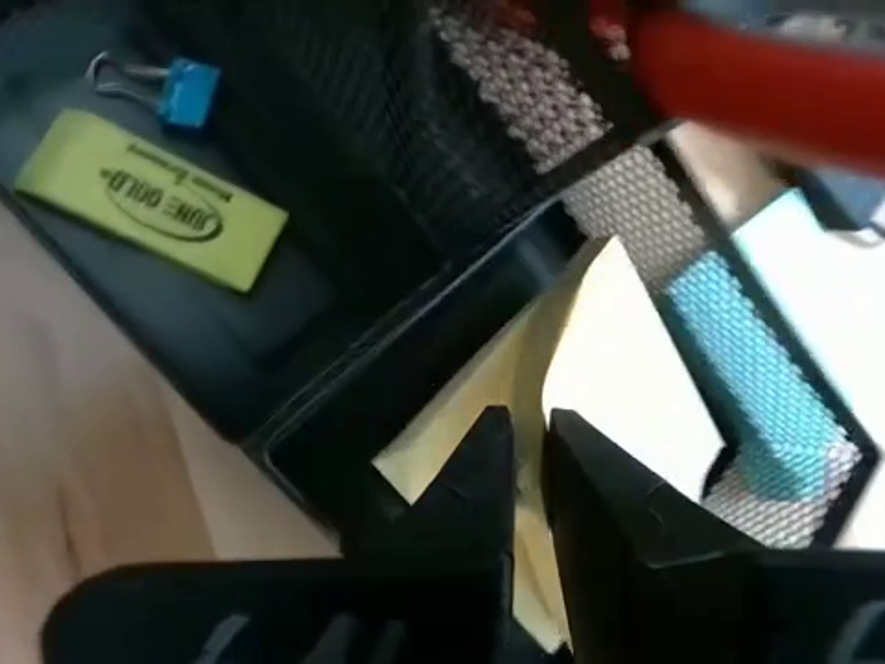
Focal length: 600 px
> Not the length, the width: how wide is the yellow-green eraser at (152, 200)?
0.8 inches.
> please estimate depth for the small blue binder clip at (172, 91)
5.1 inches.
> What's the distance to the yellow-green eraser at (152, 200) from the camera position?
4.9 inches.
